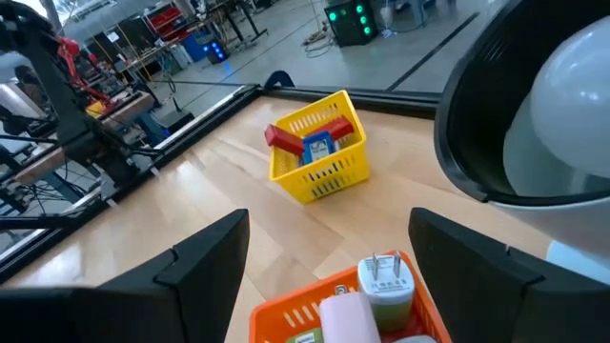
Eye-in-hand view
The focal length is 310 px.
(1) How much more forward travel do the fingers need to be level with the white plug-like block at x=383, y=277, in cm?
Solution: 5 centimetres.
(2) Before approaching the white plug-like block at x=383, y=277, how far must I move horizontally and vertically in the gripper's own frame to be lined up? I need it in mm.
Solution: 35 millimetres to the right, 64 millimetres down.
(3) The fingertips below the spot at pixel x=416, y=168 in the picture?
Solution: Yes.
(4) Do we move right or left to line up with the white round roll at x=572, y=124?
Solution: Right.
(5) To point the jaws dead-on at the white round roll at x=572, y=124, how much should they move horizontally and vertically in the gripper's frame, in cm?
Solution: 8 centimetres to the right, 3 centimetres up.
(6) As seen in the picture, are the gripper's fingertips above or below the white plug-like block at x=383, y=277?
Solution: Above.
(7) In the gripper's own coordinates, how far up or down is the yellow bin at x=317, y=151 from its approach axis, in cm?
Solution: 5 centimetres down.
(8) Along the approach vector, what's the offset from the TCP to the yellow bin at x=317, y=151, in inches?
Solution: 10 inches.
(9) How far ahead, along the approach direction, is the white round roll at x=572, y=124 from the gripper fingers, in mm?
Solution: 12 millimetres.
